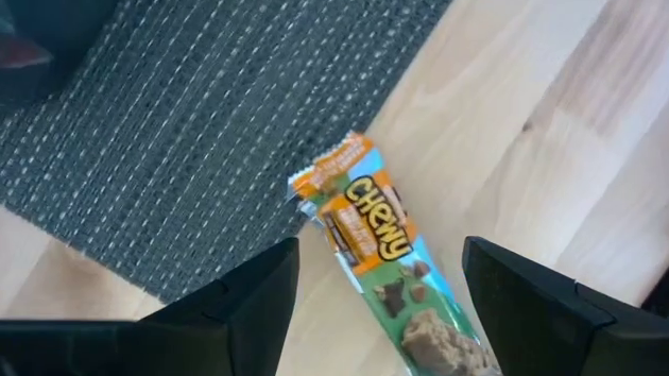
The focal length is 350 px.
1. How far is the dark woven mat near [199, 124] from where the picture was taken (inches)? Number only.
5.6
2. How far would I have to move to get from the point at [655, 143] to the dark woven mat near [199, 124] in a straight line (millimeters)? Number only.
198
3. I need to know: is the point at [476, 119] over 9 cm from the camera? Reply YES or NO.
YES
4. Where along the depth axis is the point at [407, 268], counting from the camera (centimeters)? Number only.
13.0
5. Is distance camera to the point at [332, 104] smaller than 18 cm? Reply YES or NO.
YES
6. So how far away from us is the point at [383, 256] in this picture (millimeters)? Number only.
130
